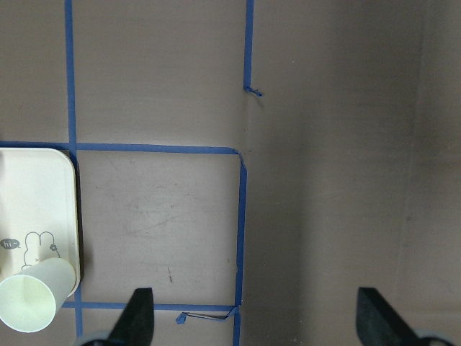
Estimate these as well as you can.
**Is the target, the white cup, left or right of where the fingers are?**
Left.

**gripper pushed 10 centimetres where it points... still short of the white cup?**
Yes.

